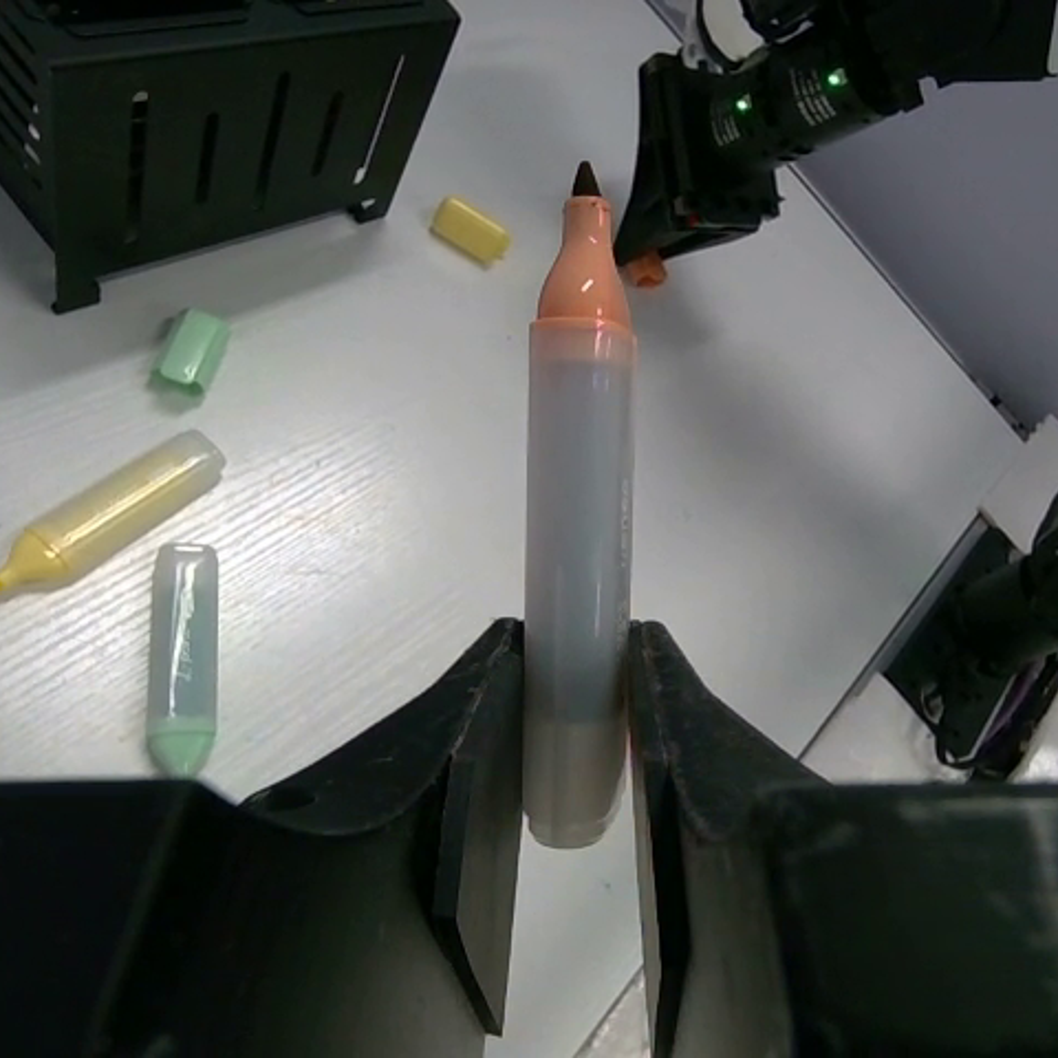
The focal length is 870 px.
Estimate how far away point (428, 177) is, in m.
0.523
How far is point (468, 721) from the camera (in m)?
0.096
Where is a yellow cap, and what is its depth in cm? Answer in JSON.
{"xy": [470, 228], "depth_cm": 50.0}
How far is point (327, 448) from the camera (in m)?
0.410
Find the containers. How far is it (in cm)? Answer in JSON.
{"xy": [188, 109], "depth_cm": 32.7}
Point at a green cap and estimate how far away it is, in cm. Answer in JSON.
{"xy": [192, 349], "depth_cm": 38.2}
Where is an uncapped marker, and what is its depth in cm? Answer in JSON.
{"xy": [576, 530], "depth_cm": 12.4}
